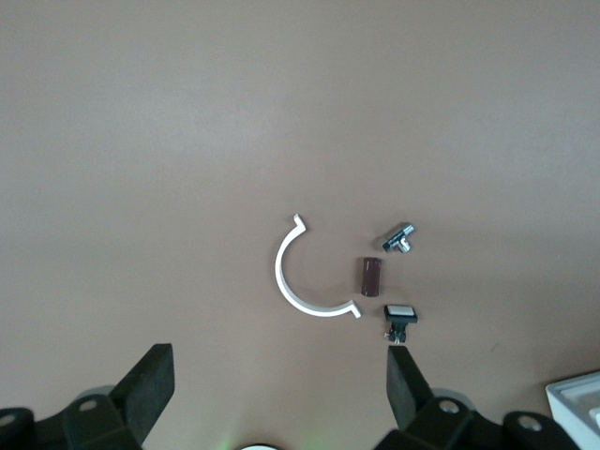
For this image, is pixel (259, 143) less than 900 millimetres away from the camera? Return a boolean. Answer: true
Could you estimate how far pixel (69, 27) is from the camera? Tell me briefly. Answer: The camera is 576 millimetres from pixel (69, 27).
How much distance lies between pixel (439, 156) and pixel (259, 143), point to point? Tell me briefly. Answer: About 289 millimetres apart.
